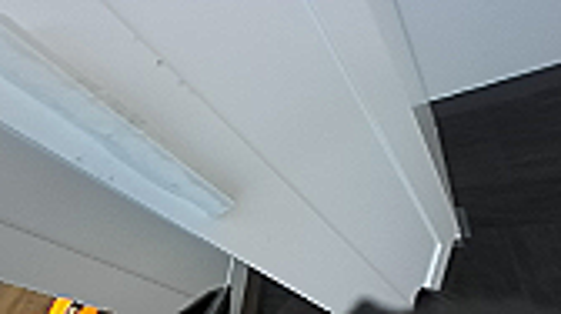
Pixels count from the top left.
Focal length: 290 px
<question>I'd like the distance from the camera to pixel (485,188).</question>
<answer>Measured from the camera, pixel (485,188) is 98.0 cm away.</answer>
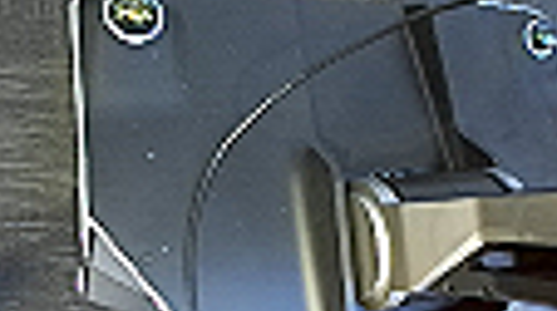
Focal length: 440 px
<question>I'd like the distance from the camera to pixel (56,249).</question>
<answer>Measured from the camera, pixel (56,249) is 65.3 cm away.</answer>
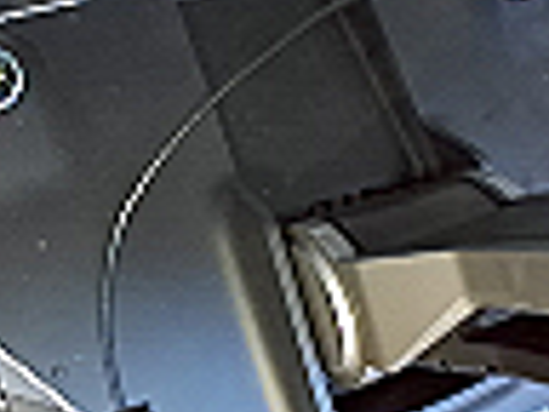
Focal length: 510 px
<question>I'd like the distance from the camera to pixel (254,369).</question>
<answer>Measured from the camera, pixel (254,369) is 39.6 cm away.</answer>
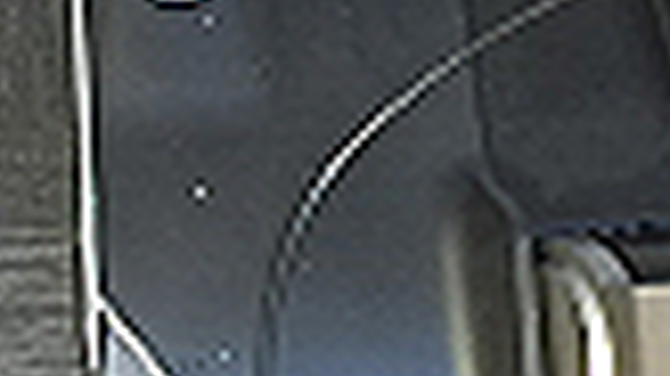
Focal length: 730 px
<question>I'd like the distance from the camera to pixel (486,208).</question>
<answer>Measured from the camera, pixel (486,208) is 42.6 cm away.</answer>
